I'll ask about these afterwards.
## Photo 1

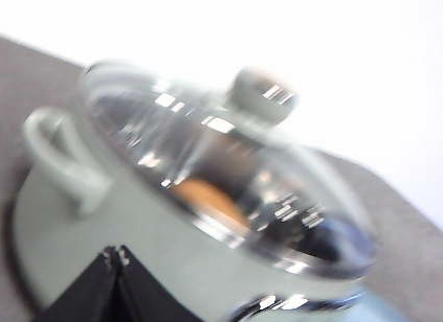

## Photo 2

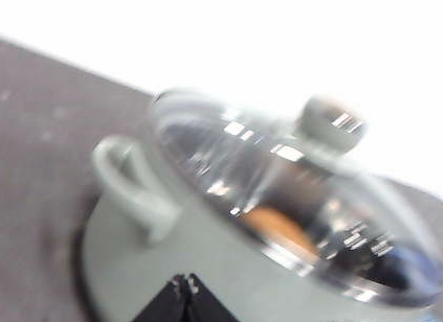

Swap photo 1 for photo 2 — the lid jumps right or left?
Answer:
right
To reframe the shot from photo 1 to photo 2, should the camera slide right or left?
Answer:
left
